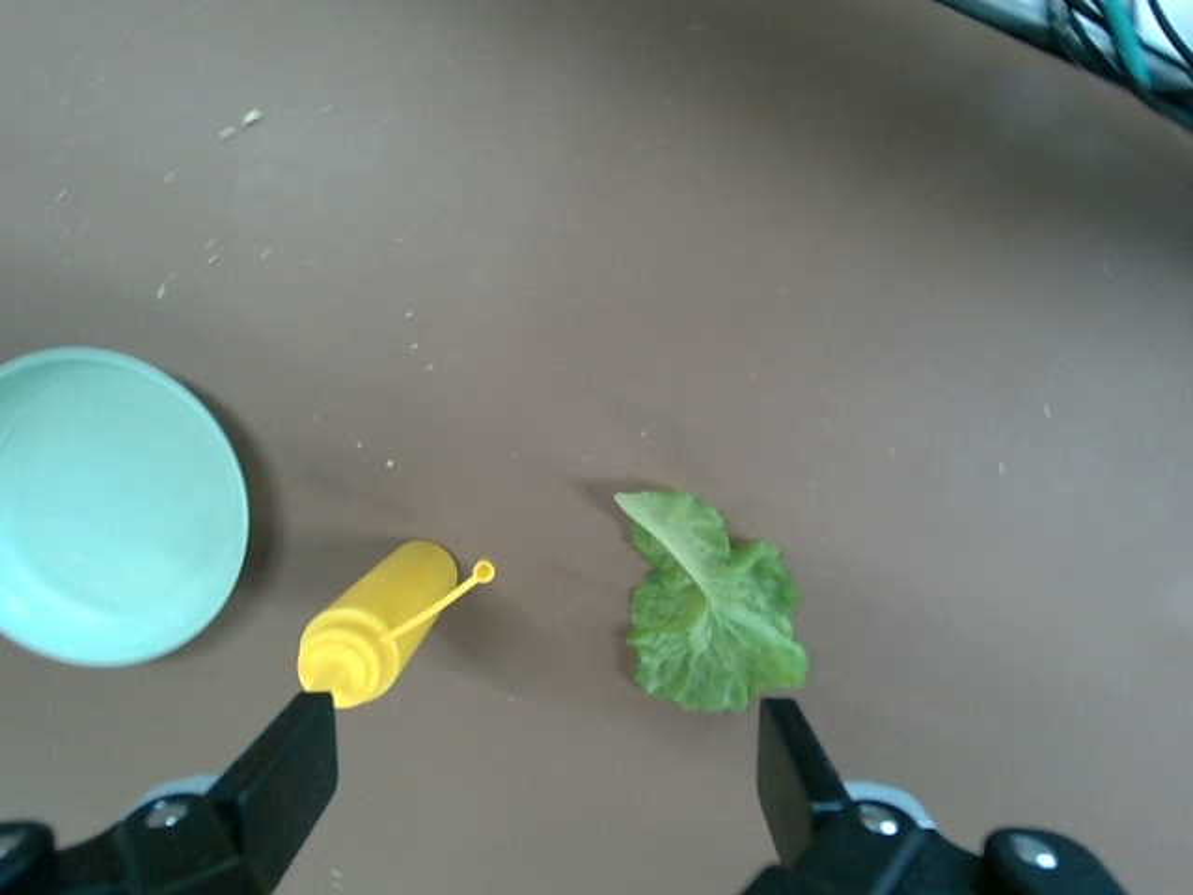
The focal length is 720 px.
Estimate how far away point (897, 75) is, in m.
0.435
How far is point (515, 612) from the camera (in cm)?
47.7
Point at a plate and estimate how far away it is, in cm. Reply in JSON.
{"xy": [122, 480], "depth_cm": 46.2}
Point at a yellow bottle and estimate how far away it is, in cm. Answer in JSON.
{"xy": [358, 644], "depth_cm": 32.5}
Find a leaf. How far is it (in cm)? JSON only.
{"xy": [714, 644], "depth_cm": 46.0}
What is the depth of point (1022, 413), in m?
0.459
